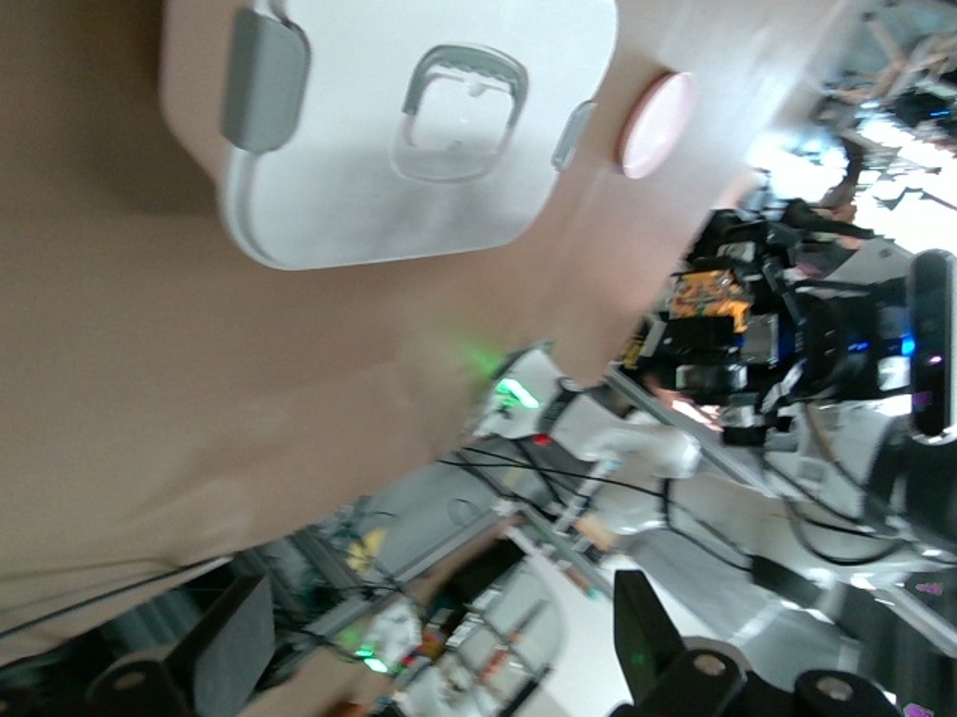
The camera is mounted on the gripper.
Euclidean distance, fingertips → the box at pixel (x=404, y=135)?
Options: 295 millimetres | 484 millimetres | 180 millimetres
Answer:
295 millimetres
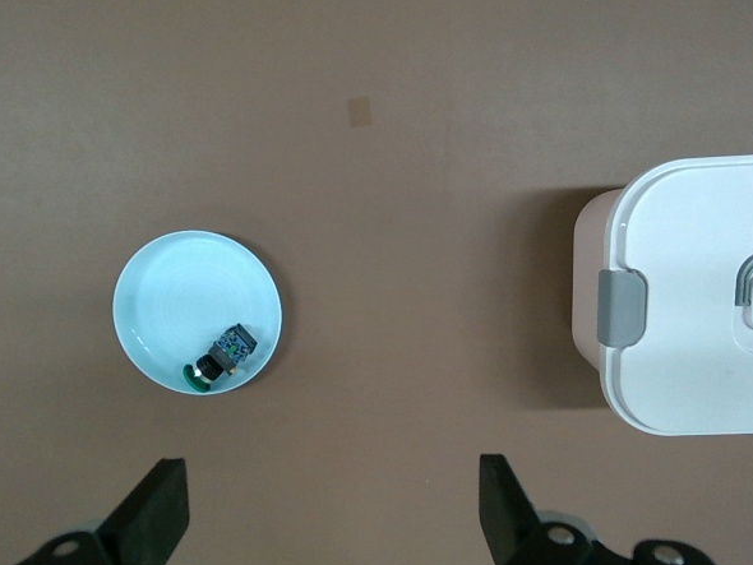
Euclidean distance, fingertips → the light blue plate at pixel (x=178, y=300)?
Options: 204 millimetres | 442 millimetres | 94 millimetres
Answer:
442 millimetres
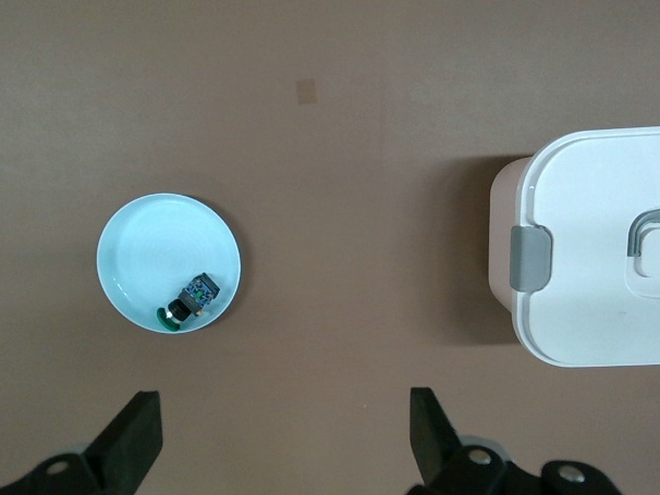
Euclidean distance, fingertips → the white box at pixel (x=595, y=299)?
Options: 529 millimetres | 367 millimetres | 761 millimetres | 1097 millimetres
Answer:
367 millimetres
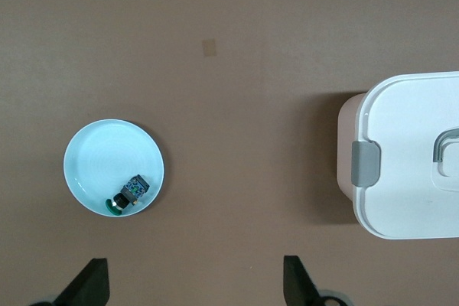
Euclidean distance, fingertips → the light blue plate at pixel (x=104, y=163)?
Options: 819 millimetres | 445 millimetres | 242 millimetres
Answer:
445 millimetres
